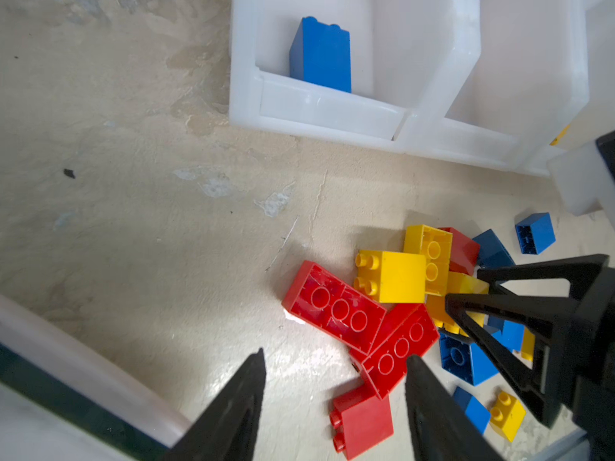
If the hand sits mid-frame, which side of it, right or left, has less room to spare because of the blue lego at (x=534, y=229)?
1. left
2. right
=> 2.
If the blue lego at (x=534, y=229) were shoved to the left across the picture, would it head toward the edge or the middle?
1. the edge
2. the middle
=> 2.
